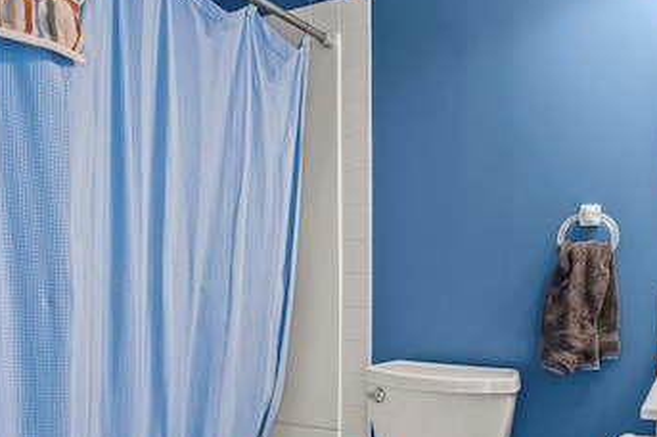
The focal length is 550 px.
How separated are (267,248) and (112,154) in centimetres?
50

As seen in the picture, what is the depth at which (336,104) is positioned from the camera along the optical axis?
186 centimetres

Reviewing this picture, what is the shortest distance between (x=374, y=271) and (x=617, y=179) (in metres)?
0.79

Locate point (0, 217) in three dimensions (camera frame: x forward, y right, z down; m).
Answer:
(1.12, -0.56, 0.01)

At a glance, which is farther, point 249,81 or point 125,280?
point 249,81

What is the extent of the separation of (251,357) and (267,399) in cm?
15

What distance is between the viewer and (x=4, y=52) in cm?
114

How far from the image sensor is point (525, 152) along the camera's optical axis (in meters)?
1.49

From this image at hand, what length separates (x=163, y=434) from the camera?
1390 mm

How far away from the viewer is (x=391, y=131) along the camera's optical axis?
5.76 ft

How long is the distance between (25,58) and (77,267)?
40 cm

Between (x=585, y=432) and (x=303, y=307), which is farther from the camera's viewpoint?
(x=303, y=307)

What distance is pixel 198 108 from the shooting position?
151 cm

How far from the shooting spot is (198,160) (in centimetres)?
150

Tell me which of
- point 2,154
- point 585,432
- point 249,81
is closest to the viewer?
point 2,154

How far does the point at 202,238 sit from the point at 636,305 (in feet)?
3.70

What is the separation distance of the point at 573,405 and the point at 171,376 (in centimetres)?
103

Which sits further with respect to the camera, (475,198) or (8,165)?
(475,198)

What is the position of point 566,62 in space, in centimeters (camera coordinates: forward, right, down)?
(144, 65, -43)

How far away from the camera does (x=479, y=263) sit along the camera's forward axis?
155 cm

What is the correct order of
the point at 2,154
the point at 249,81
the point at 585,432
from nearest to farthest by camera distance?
1. the point at 2,154
2. the point at 585,432
3. the point at 249,81

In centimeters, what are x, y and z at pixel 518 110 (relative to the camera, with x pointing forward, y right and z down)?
(151, 54, -31)

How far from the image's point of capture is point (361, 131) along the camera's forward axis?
1817 millimetres
